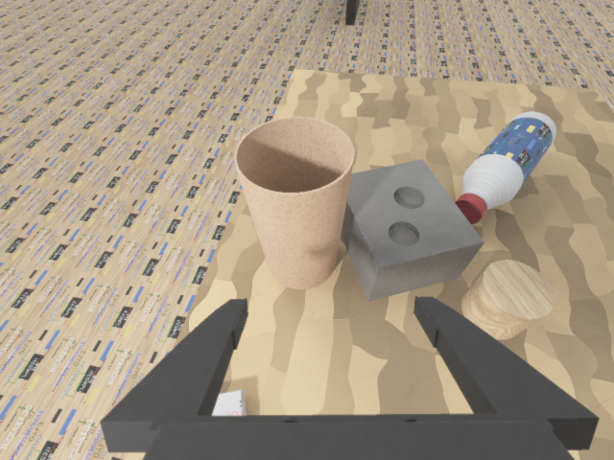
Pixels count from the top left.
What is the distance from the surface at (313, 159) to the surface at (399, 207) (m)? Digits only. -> 0.090
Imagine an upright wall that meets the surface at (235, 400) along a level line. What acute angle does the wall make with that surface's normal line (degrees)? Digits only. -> 1
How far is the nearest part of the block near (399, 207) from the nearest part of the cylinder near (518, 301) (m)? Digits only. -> 0.014
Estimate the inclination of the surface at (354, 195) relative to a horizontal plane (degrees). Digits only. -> 0
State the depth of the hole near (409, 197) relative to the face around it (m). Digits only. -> 0.009
